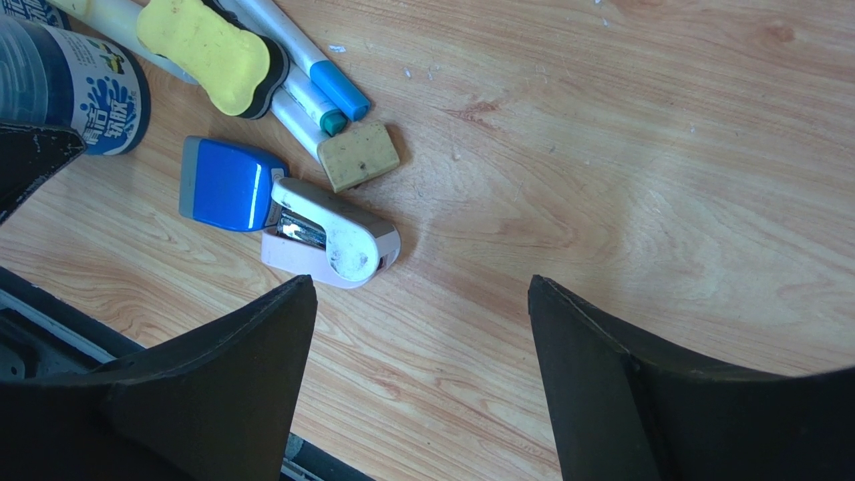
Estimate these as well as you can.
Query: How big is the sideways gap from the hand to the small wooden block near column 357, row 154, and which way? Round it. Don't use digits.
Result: Left: three centimetres
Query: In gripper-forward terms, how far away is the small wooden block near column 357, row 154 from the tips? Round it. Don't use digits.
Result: Seven centimetres
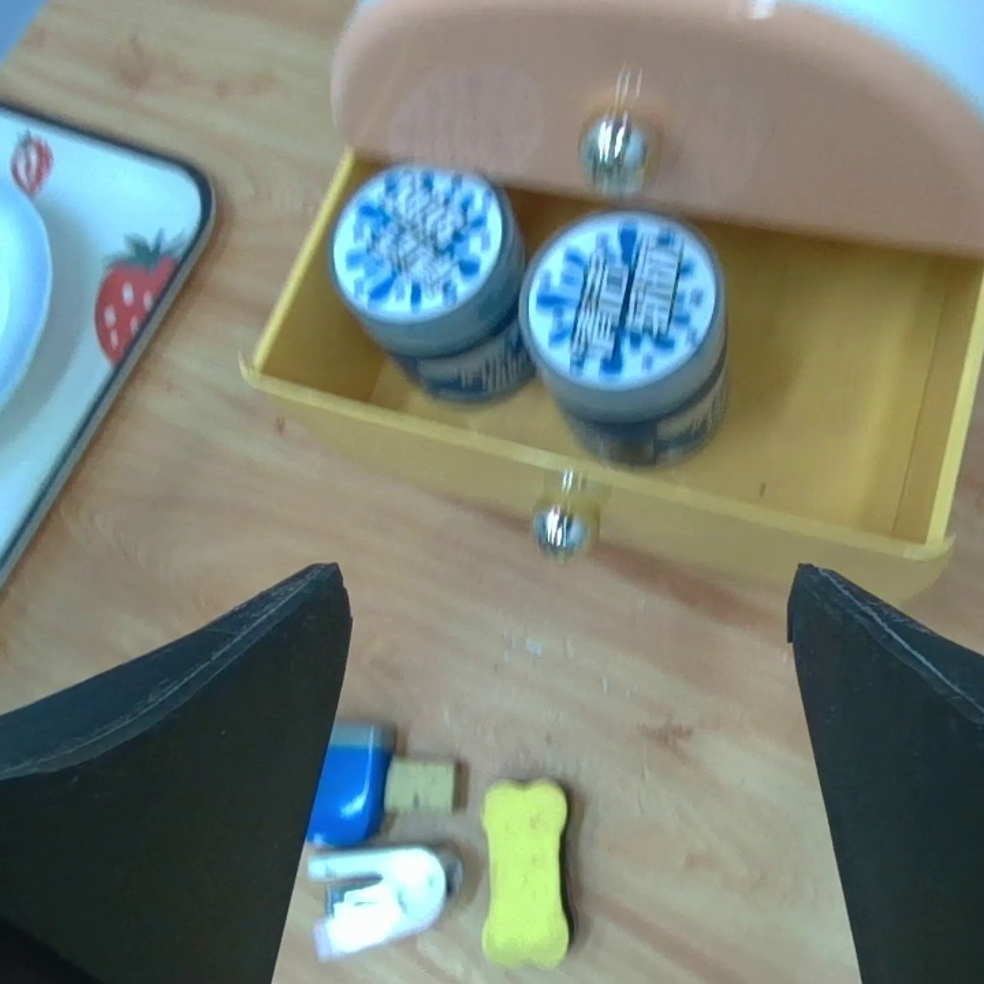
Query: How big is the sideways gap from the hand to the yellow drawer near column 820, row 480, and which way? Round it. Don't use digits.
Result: Right: nine centimetres
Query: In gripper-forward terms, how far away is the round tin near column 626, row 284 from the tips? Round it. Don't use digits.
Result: Fourteen centimetres
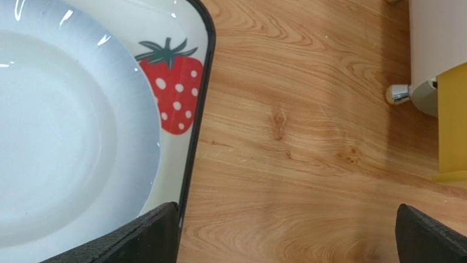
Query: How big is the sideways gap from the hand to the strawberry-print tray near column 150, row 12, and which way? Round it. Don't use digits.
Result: Left: twelve centimetres
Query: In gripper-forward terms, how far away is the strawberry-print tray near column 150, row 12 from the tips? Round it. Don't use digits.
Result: Twenty-four centimetres
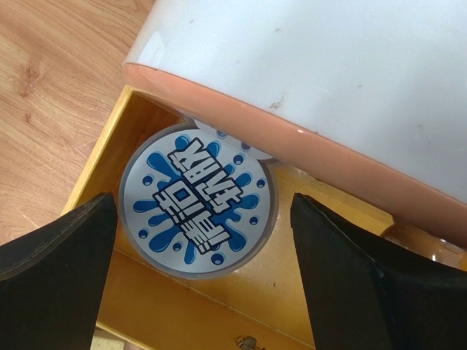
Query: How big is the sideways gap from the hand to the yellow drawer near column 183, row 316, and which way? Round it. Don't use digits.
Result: Left: one centimetre
